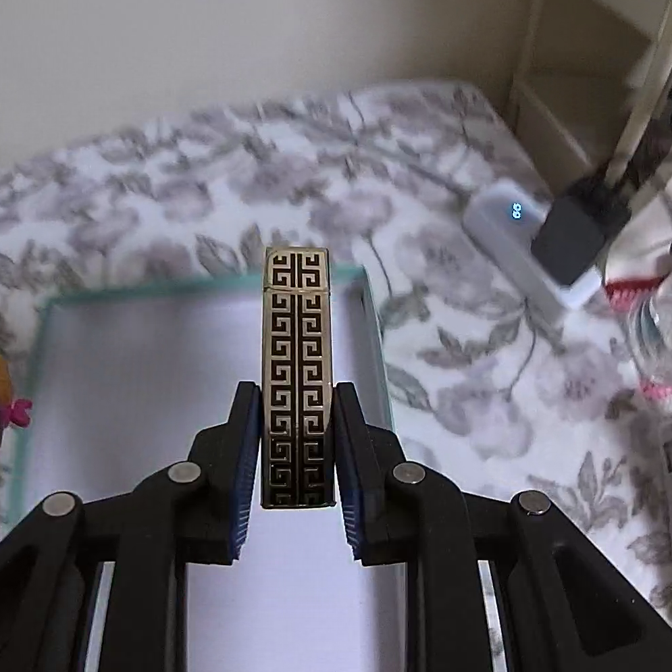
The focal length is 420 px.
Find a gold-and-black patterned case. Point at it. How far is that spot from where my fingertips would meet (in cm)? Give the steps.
Where the fingertips would meet: at (294, 399), depth ≈ 12.9 cm
Gold-and-black patterned case: at (296, 358), depth ≈ 11.6 cm
Ahead = object depth - fingertip depth = 11.6 - 12.9 = -1.3 cm
Right of the fingertips ≈ 0.0 cm
Down from the fingertips ≈ -1.6 cm
Straight-line distance = √(ahead² + right² + down²) = √((-1.3)² + 0.0² + (-1.6)²) = 2.1 cm
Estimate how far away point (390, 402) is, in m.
0.21
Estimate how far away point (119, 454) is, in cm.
23.1
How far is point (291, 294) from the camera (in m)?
0.12
